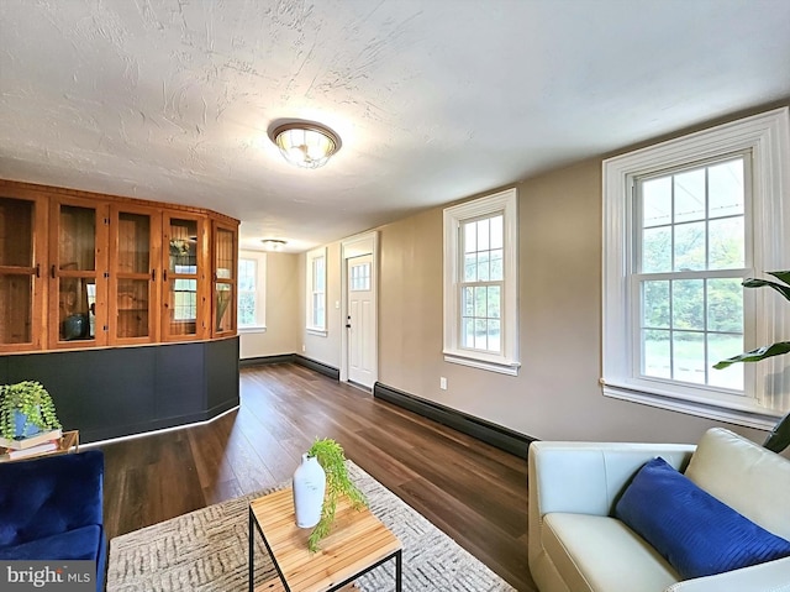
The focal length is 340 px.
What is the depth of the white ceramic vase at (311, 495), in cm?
131.2
